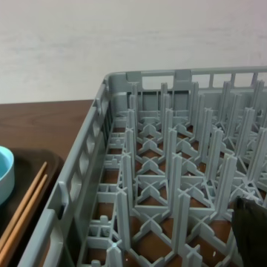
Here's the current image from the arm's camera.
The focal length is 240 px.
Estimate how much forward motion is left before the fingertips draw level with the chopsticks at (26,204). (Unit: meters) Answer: about 0.177 meters
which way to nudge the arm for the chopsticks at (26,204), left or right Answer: left
